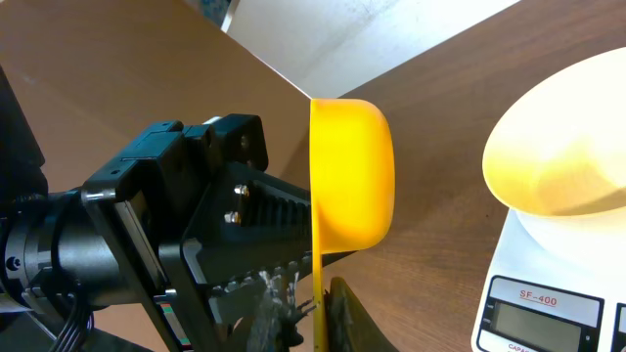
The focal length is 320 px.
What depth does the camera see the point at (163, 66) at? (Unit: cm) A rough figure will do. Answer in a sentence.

The point at (163, 66) sits about 85 centimeters away.

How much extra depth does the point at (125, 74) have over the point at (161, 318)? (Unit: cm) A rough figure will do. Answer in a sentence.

I'd say 68 centimeters.

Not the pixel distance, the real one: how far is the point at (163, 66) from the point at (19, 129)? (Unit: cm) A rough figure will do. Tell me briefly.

About 81 centimeters, straight-line.

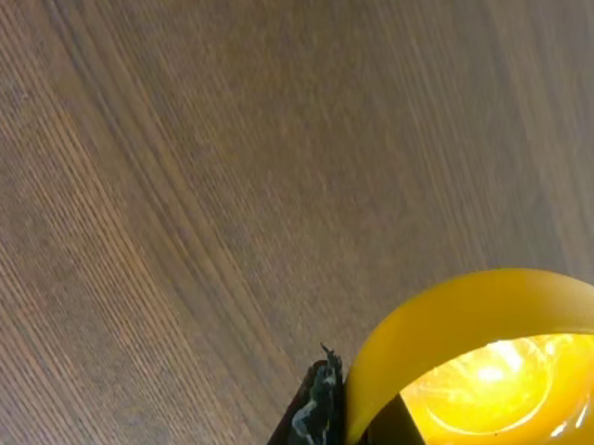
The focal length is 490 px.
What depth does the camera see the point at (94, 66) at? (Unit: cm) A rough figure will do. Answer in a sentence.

The point at (94, 66) sits about 23 centimeters away.

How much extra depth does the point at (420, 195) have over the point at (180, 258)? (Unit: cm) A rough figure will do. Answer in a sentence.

I'd say 6 centimeters.

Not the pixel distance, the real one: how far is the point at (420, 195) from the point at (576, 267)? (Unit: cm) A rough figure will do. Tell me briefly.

About 18 centimeters, straight-line.

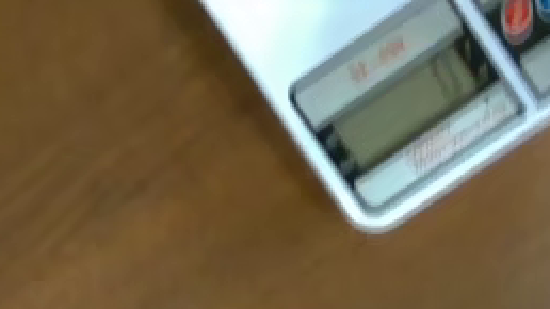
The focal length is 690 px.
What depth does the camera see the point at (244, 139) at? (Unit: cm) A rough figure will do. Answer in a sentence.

The point at (244, 139) sits about 27 centimeters away.

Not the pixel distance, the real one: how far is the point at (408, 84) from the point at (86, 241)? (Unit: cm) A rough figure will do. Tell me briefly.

About 14 centimeters, straight-line.

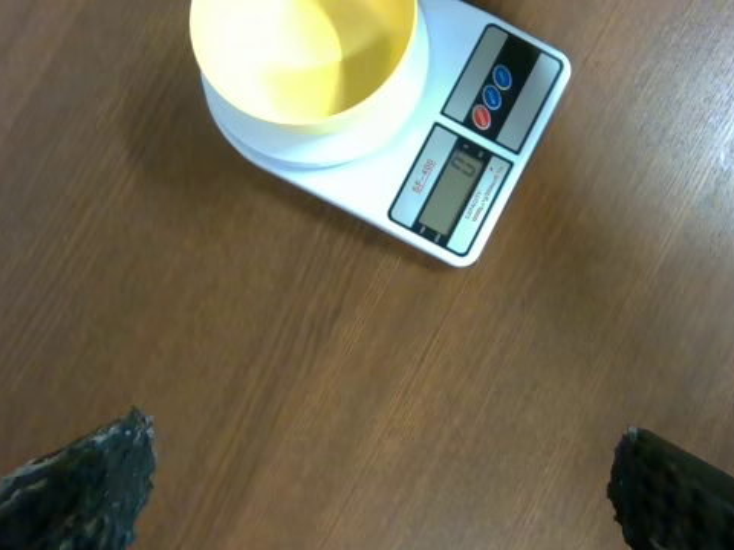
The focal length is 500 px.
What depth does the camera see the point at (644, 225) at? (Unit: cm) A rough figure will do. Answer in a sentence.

The point at (644, 225) sits about 31 centimeters away.

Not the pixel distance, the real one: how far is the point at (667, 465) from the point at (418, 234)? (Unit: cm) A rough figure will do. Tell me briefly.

About 23 centimeters, straight-line.

